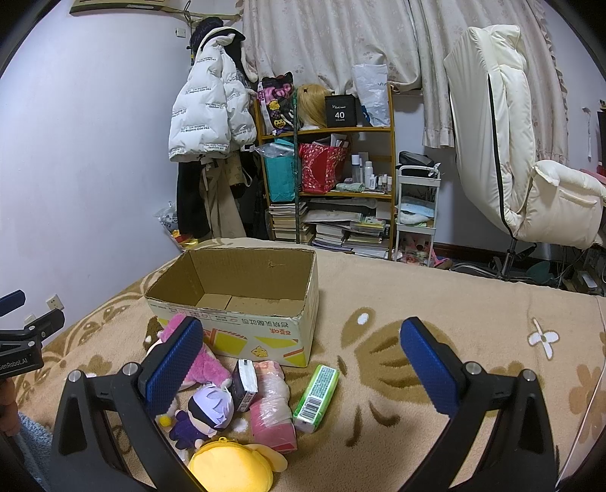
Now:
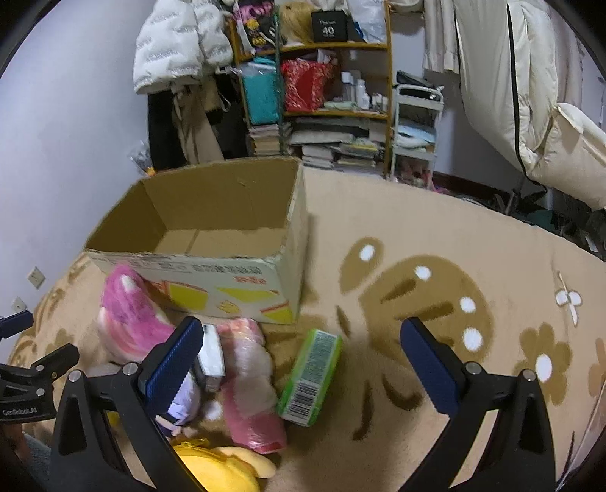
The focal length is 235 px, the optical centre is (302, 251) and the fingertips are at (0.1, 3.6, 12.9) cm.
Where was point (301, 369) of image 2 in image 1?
[310, 389]
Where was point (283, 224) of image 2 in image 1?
[302, 298]
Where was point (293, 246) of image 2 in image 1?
[308, 312]
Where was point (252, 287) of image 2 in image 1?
[280, 337]
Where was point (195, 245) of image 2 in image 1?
[229, 307]
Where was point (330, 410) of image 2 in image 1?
[329, 425]
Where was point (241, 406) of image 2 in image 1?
[265, 417]
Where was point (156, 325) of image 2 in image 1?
[208, 358]
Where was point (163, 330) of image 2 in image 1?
[211, 362]
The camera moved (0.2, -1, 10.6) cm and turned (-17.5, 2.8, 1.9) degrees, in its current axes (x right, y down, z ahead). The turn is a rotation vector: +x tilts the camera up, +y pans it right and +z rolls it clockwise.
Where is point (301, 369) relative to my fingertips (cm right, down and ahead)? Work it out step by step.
In image 1: (310, 389)
Lens distortion: too large to triangulate
Estimated depth ≈ 15.8 cm
Right of the camera ≈ 0.0 cm
Down from the camera ≈ 8.8 cm
Offset = (right, down, depth) − fingertips = (0.0, 8.8, 15.8) − (0.1, 3.6, 12.9) = (-0.1, 5.2, 2.9) cm
Would closing now pinch that exact spot? no
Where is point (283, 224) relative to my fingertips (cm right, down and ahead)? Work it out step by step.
In image 1: (302, 298)
Lens distortion: small
Without the rotation = (302, 298) rotated by (17.5, -2.8, -1.9) degrees = (291, 226)
Parallax in x = 291 − 283 = 8 px, too small to triangulate
Estimated depth ≈ 32.2 cm
Right of the camera = (x − centre x) × depth / focal length = (283 − 302) × 32.2 / 235 = -2.6 cm
Down from the camera = (y − centre y) × depth / focal length = (224 − 251) × 32.2 / 235 = -3.7 cm
Offset = (right, down, depth) − fingertips = (-2.6, -3.7, 32.2) − (0.1, 3.6, 12.9) = (-2.7, -7.3, 19.3) cm
Would closing now pinch that exact spot? no
